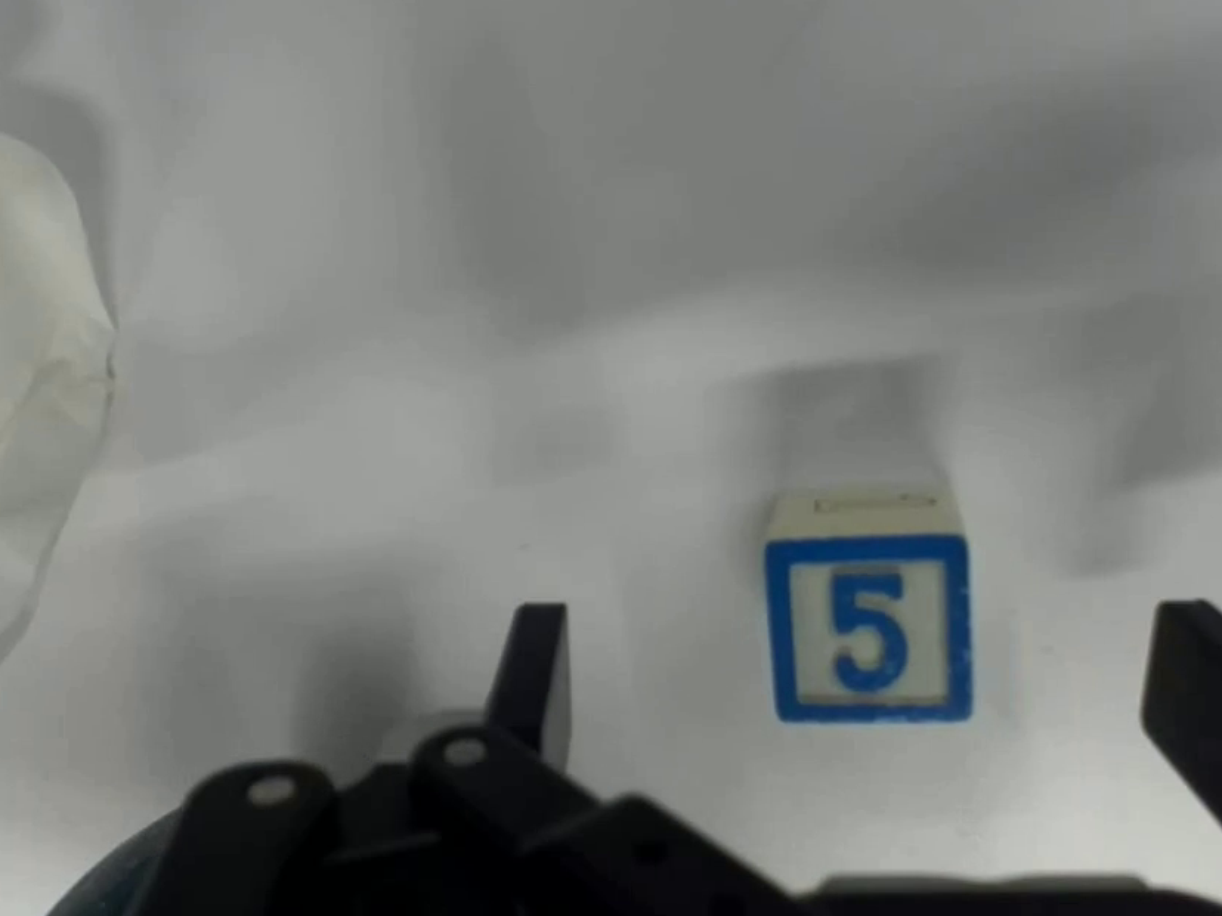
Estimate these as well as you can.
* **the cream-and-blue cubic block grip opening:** 29 mm
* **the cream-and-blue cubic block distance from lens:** 158 mm
